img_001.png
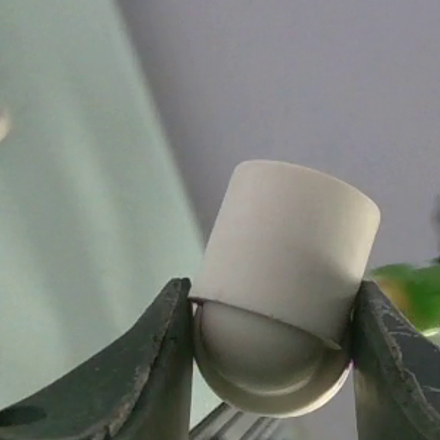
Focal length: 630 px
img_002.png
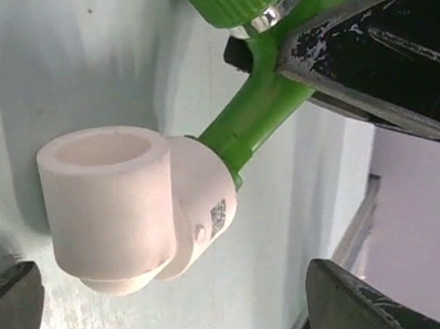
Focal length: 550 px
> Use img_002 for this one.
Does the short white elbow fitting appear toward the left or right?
left
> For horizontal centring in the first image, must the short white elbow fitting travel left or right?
left
